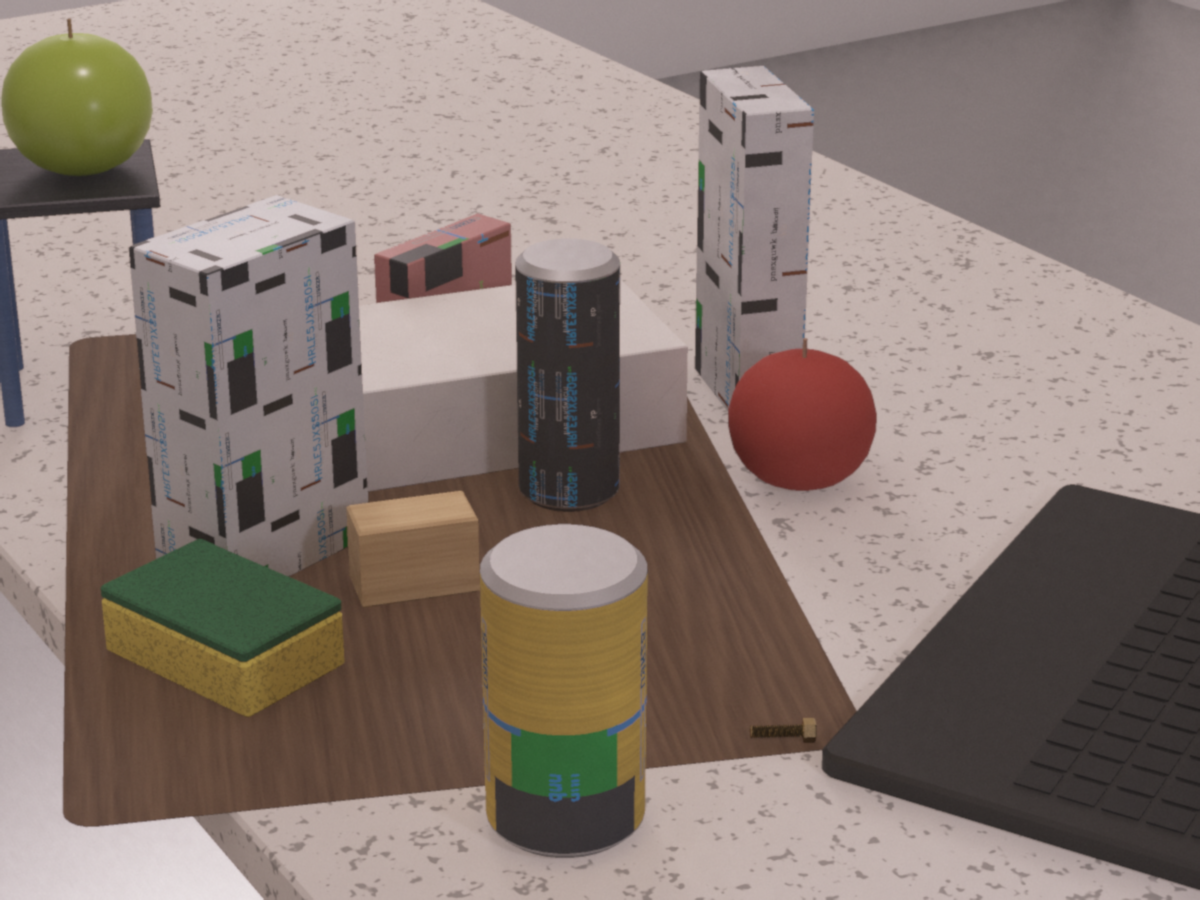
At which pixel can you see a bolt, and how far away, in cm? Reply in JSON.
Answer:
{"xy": [787, 731], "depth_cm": 106.3}

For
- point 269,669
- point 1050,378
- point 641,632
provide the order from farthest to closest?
1. point 1050,378
2. point 269,669
3. point 641,632

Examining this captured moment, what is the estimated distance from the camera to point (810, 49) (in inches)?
177.84

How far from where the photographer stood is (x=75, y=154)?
4.293ft

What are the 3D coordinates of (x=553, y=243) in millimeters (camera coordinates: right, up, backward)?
(-24, 105, -1240)

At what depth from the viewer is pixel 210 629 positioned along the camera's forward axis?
1.085 meters

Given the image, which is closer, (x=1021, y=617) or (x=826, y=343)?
(x=1021, y=617)

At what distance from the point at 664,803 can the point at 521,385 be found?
0.964ft

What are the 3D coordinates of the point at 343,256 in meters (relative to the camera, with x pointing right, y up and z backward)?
(-0.123, 0.092, -1.166)

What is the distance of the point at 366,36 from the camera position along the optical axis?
6.751 ft

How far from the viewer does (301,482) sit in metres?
1.188

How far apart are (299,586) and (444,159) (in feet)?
2.316

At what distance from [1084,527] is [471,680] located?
0.328m

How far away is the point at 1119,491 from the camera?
4.221 feet

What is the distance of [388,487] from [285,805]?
0.296 metres

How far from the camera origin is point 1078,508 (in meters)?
1.242

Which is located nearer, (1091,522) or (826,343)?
(1091,522)

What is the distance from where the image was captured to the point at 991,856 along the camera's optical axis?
3.245 feet

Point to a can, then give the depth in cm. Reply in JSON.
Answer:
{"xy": [564, 689], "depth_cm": 94.8}
